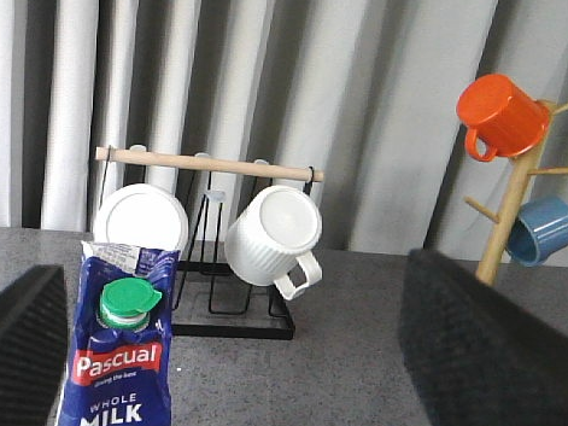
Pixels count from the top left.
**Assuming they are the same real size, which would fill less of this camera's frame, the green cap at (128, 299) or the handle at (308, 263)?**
the handle

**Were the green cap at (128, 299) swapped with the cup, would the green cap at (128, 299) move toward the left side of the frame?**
no

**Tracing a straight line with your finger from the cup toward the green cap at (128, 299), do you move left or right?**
left

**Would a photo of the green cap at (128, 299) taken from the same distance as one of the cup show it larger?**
no

